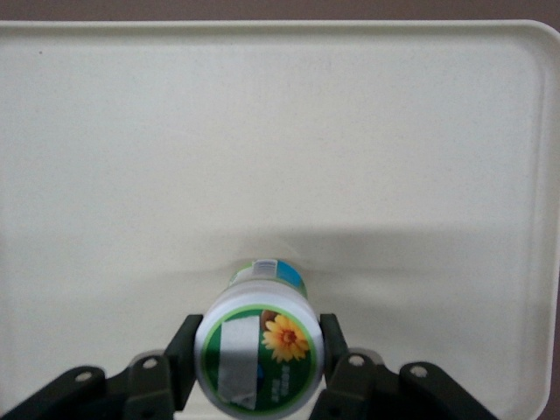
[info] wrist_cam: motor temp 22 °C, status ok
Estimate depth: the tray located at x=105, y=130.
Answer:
~21.4 cm
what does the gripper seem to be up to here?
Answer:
picking up or putting down a bottle
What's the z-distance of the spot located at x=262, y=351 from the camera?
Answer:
~13.3 cm
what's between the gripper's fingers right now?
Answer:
a white bottle with a green lid
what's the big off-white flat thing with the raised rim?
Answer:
it looks like a plastic tray.
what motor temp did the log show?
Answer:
the log showed a motor temp of 22 °c.
